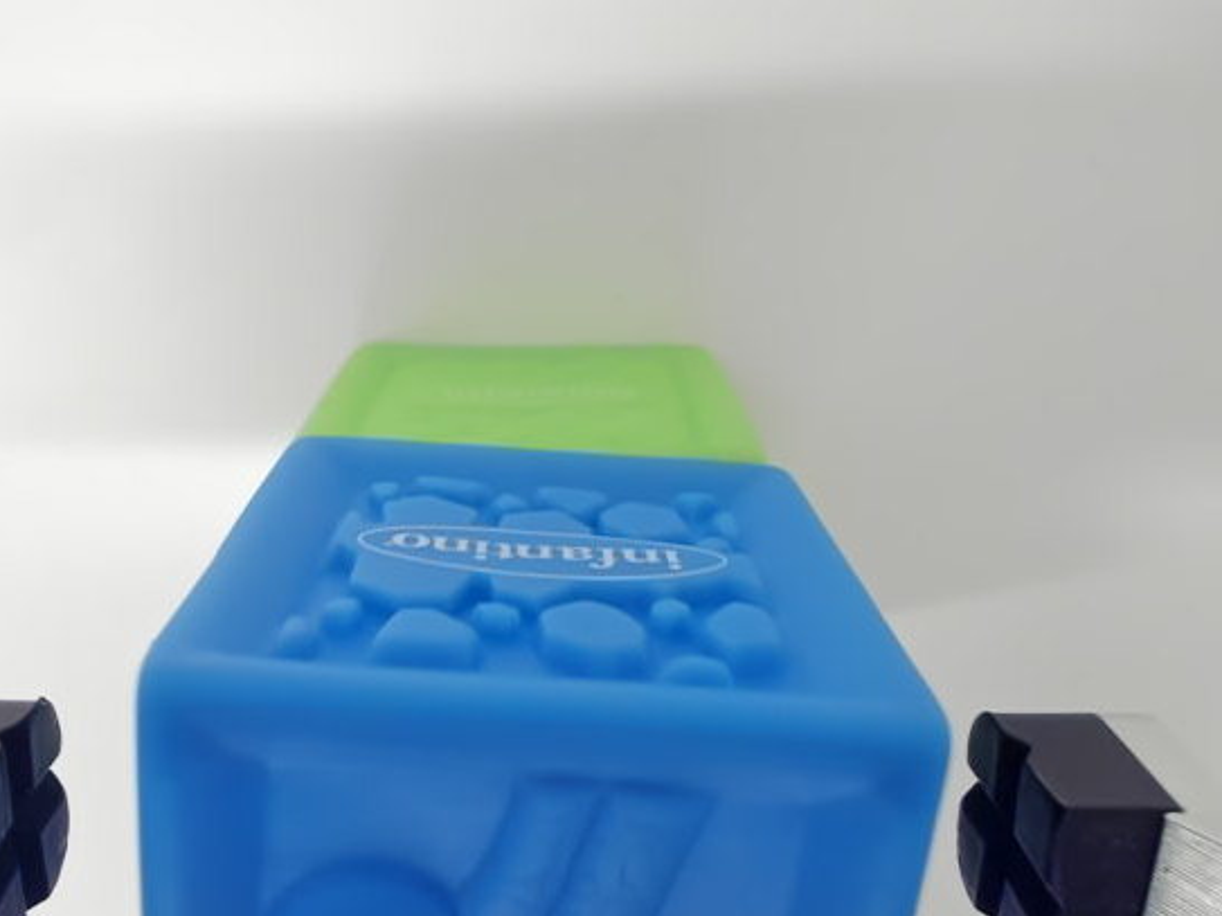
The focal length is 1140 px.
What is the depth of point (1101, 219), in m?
0.169
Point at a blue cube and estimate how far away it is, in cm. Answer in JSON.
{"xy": [491, 707], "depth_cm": 7.7}
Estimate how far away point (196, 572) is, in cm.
18.6
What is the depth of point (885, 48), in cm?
16.2
